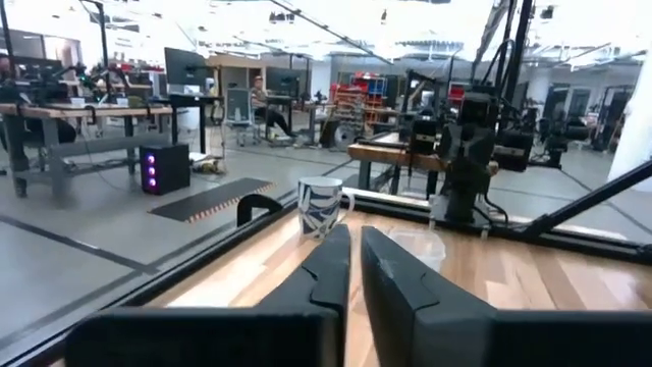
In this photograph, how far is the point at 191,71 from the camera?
3.859m

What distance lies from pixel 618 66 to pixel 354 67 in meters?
3.314

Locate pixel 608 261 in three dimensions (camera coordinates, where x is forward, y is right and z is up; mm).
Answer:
(609, 523, -140)

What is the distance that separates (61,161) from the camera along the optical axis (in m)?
3.106

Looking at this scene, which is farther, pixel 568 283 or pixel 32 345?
pixel 568 283

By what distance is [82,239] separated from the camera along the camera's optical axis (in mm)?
2354

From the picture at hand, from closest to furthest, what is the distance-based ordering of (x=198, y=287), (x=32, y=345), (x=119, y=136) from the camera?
(x=32, y=345)
(x=198, y=287)
(x=119, y=136)

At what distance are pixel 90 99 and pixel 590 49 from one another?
557.4 cm

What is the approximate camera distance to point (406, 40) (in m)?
4.593

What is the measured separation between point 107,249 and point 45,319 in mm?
724

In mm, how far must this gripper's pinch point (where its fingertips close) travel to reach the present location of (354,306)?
350

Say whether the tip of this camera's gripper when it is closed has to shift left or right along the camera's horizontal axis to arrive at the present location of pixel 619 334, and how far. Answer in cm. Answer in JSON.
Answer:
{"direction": "right", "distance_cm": 2.1}

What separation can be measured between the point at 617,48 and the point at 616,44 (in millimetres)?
51

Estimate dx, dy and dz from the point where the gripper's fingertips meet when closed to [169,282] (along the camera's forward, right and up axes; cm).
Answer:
(33.5, -22.5, -11.2)

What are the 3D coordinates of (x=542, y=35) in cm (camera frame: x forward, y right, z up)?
(414.3, 272.0, 191.9)

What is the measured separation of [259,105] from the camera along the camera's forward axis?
17.347ft

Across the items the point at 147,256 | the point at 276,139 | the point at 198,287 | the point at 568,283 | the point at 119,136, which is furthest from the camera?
the point at 276,139

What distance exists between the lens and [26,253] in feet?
6.996

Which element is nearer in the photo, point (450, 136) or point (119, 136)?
point (450, 136)

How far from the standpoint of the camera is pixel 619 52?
13.056 feet

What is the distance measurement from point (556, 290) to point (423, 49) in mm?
4673

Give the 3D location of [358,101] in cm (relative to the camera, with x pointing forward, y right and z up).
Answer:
(471.0, 42.4, 121.0)

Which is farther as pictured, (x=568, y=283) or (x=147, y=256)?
(x=147, y=256)

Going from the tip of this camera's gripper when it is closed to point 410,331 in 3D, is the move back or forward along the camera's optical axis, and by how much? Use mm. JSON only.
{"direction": "back", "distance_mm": 42}

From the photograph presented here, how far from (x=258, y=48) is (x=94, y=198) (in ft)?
10.468

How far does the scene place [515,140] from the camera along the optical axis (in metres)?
0.534

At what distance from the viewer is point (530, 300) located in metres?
0.473
